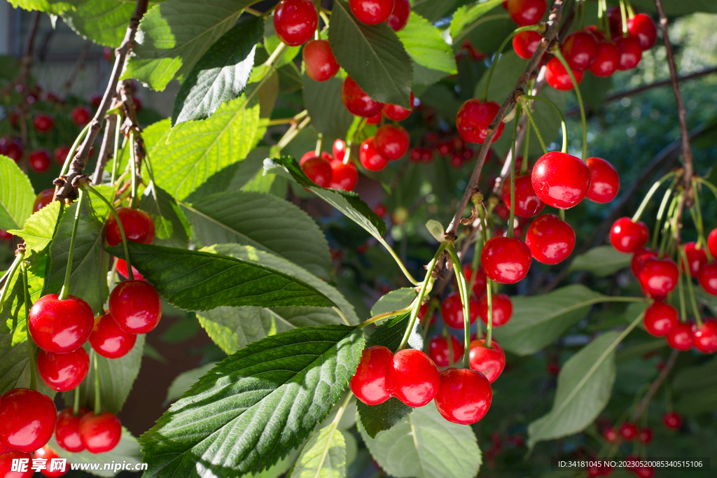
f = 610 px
From end to end, how long is the green leaf at column 217, row 278? Reply in plain English.
Answer: That's around 71 mm.
Width of the red cherry at column 60, row 324 please. Reply in plain English.
Answer: The red cherry at column 60, row 324: about 19 mm.
How far is the green leaf at column 217, row 278 from where the picture was taken? Reply in plain English.
Answer: The green leaf at column 217, row 278 sits about 191 mm away.
Give the depth of the red cherry at column 60, row 324 relative to the camera. Reply in plain English.
Answer: Depth: 176 mm.
What's the straight distance from the green leaf at column 217, row 278 over to the red cherry at column 60, row 324? Reply in plain English.
Answer: Estimated: 46 mm.
